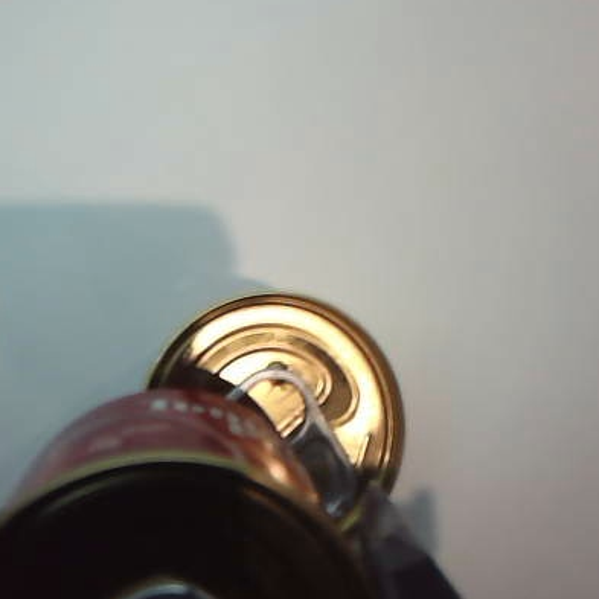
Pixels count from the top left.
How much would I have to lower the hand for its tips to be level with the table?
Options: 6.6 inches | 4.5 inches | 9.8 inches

4.5 inches

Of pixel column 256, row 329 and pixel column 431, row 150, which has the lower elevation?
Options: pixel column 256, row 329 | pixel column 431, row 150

pixel column 431, row 150

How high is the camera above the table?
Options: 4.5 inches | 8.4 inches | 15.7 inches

8.4 inches

